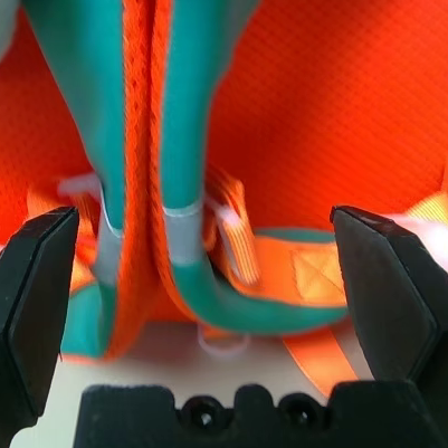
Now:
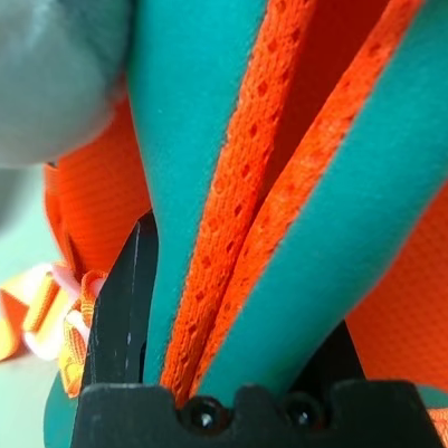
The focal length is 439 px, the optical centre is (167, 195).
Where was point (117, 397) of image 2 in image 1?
on the gripper
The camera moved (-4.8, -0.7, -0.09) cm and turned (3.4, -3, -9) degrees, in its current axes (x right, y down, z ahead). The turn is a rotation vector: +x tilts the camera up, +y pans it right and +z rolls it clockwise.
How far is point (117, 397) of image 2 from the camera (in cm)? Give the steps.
Match in image 1: it moves with the camera, so can't triangulate
Estimated depth ≈ 6.1 cm
